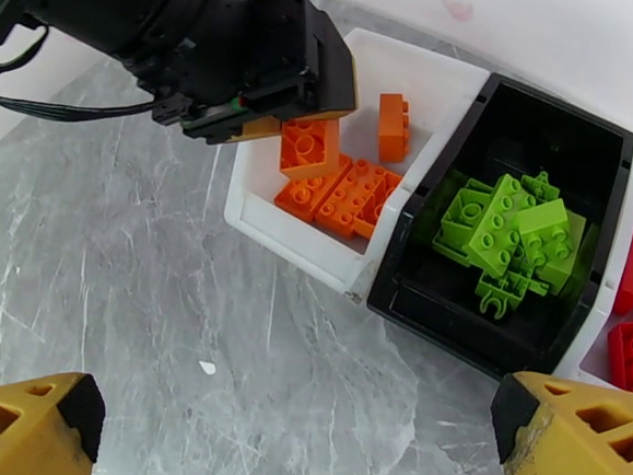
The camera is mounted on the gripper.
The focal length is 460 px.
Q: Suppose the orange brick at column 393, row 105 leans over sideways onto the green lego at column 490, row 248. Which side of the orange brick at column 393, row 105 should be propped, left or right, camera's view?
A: Right
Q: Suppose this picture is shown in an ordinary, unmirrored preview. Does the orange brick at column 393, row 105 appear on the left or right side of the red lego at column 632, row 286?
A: Left
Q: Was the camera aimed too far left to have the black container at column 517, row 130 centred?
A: Yes
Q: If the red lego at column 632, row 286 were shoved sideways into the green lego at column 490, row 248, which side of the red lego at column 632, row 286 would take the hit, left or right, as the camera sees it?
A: Left
